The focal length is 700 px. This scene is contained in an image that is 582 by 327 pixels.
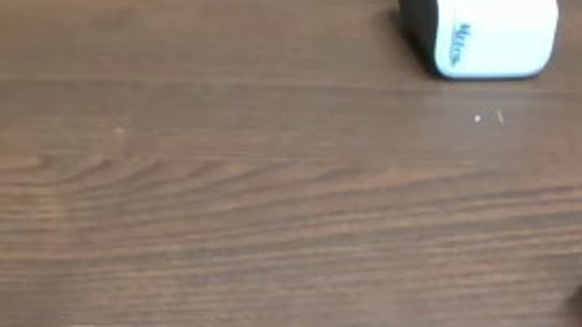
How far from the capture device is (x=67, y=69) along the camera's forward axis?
0.486 meters

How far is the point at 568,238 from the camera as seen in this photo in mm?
389

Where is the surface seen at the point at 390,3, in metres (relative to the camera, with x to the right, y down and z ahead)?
(0.089, -0.145, 0.624)

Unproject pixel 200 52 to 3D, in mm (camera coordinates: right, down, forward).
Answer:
(-70, -85, 520)

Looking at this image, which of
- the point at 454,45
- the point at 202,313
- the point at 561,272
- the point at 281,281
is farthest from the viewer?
the point at 454,45

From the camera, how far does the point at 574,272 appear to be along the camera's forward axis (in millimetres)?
368

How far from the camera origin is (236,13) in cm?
58.1

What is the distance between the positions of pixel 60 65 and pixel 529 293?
1.109 feet

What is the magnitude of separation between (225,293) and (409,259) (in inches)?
3.80

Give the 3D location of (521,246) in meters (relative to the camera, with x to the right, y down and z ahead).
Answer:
(0.119, 0.042, 0.380)

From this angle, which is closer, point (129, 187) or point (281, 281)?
point (281, 281)

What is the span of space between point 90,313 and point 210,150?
0.138 m

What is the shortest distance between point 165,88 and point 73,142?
0.278ft

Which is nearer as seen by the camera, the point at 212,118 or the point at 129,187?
the point at 129,187

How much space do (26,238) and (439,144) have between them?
0.254 metres

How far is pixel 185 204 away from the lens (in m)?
0.381

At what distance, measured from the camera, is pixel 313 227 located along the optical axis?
377 millimetres

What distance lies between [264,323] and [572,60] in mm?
368

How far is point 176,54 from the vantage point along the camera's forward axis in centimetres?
51.7

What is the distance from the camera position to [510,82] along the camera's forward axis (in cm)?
52.4

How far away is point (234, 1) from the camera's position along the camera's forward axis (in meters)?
0.601

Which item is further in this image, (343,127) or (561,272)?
(343,127)

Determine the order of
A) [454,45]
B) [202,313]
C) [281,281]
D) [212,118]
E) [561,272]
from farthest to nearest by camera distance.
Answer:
[454,45] → [212,118] → [561,272] → [281,281] → [202,313]
